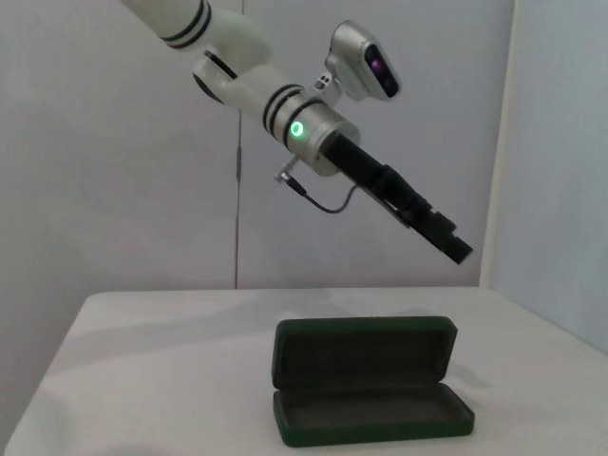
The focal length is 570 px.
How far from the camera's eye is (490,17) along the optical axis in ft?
2.725

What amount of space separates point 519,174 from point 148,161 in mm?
518

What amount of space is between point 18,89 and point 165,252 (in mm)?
270

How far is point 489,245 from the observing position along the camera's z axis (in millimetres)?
896

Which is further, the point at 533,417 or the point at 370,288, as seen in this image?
the point at 370,288

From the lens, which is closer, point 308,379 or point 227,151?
point 308,379

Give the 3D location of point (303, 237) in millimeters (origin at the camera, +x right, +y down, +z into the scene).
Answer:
(-10, 11, 839)

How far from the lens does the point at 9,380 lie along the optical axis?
777 millimetres

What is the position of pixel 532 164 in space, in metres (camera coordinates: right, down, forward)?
(0.307, -0.089, 0.801)

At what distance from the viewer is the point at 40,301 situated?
0.770 metres

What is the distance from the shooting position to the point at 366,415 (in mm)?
487

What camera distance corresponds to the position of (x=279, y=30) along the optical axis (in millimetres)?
766

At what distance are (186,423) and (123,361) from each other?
132 millimetres

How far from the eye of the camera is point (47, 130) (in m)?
0.732

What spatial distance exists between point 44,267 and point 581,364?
66.9 cm

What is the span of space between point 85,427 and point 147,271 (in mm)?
357

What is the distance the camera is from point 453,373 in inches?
23.25

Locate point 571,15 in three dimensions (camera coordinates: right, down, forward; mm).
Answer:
(324, -266, 722)

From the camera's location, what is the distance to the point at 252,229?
81.8cm

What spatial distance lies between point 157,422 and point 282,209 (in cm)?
40.9

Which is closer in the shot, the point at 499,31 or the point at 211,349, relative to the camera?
the point at 211,349
